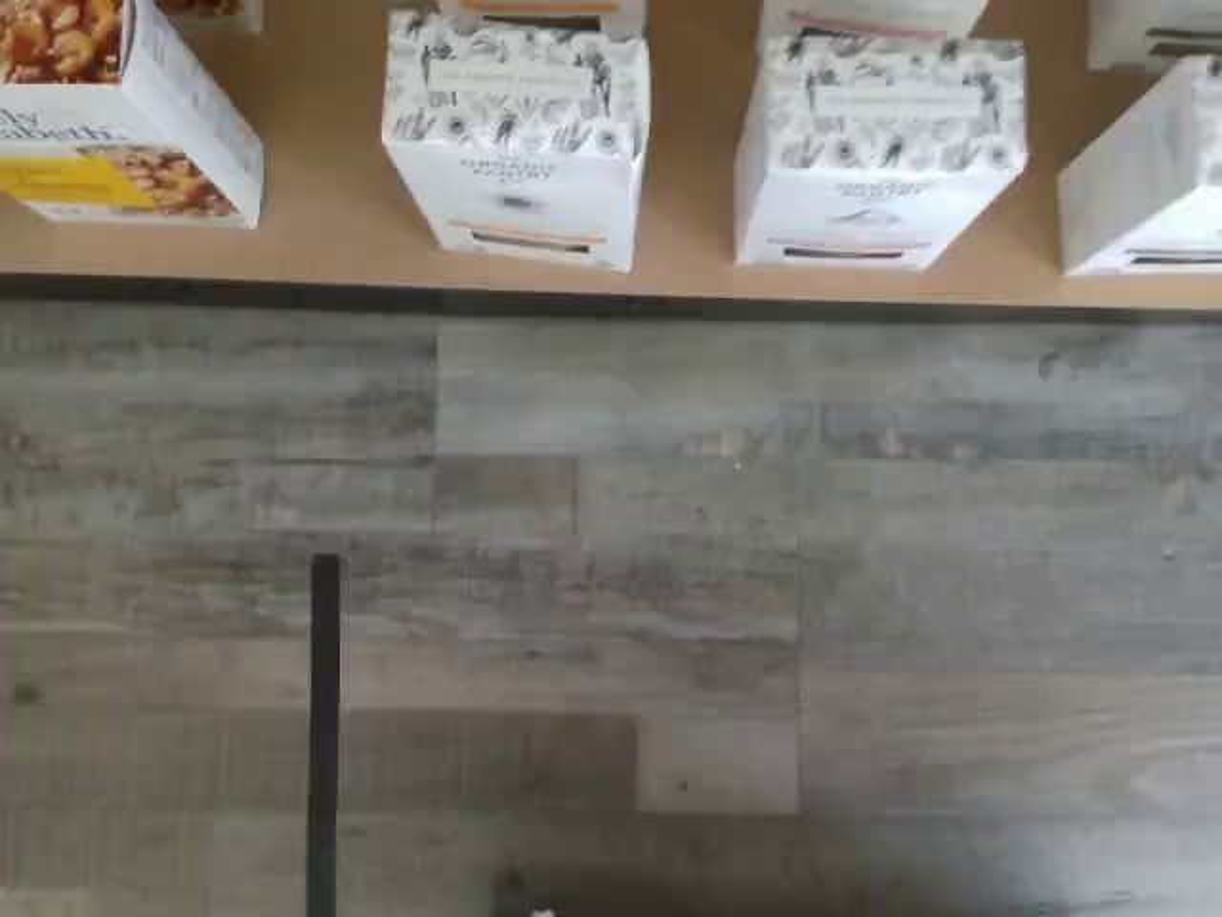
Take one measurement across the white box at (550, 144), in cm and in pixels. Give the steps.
True span ≈ 12.3 cm
Opposite edges: (384, 127), (644, 155)
Span in pixels = √((644 - 384)² + (155 - 127)²) = 262 px
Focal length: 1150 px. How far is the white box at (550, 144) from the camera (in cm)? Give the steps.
Depth = focal length · true span / span in pixels = 1150 · 12.3 / 262 = 54.0 cm
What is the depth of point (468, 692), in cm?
76.6
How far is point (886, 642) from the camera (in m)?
0.767
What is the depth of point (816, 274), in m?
0.716
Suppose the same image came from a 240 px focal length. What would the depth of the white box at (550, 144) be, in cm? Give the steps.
Depth = focal length · true span / span in pixels = 240 · 12.3 / 262 = 11.3 cm
